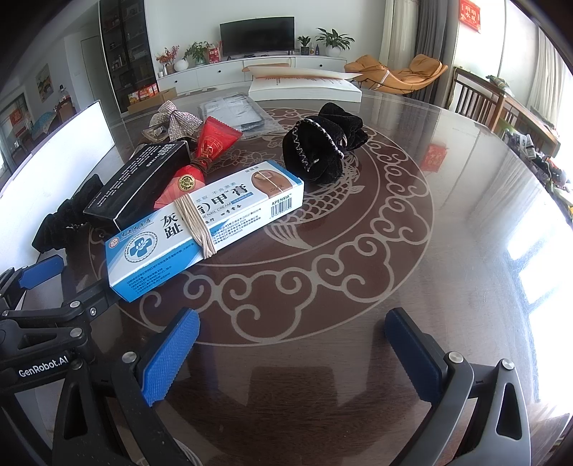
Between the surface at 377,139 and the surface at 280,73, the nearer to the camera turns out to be the surface at 377,139.
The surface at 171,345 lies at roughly 0.077 metres from the camera.
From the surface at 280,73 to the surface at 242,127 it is 0.240 metres.
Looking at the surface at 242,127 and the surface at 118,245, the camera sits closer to the surface at 118,245.
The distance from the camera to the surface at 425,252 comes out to 0.139 metres.
